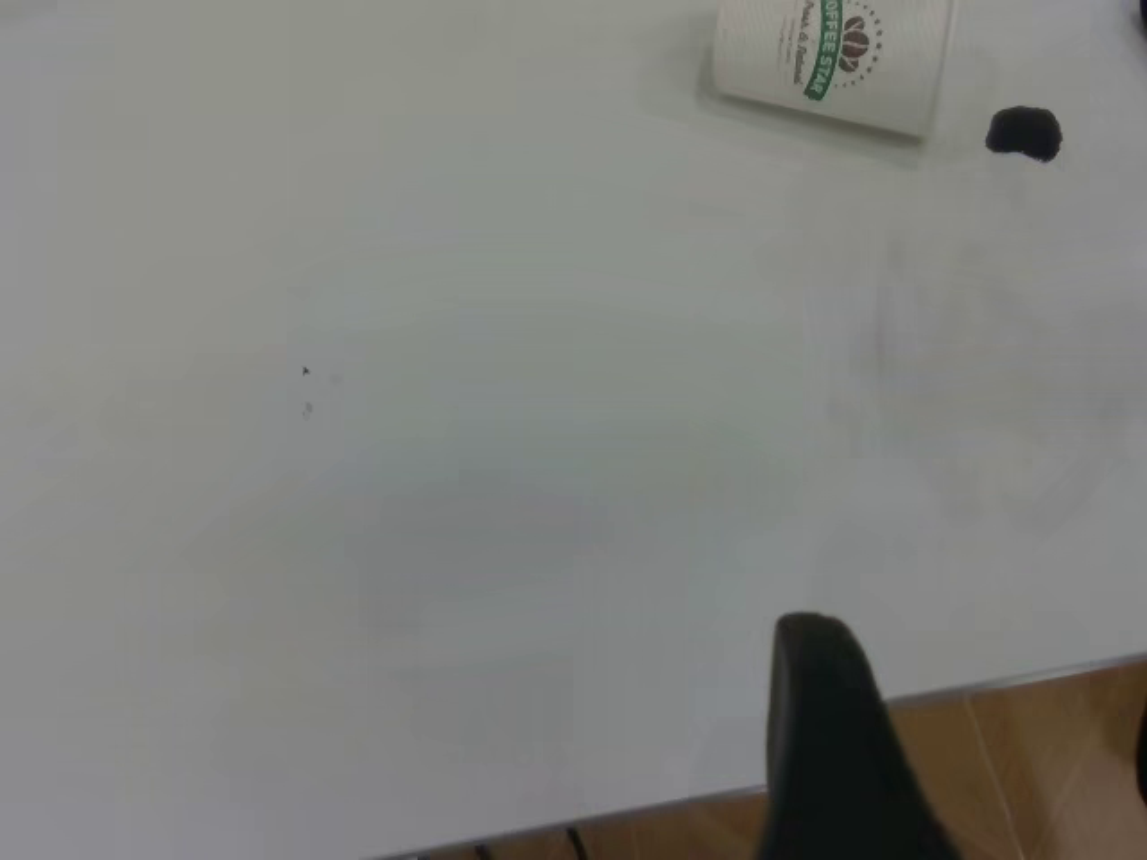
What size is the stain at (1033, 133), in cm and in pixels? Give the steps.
Actual size ≈ 3.8 cm
Endpoints: (991, 125), (1061, 139)
Size in the image = sqrt((1061 - 991)^2 + (139 - 125)^2) = 71 px
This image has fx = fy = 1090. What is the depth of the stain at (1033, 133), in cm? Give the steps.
Depth = focal length * actual size / size in the image = 1090 * 3.8 / 71 = 58.3 cm
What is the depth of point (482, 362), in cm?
55.2
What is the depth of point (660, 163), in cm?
60.5
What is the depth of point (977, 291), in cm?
56.6
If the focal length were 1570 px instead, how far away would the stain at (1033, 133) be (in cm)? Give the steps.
Depth = focal length * actual size / size in the image = 1570 * 3.8 / 71 = 84.0 cm
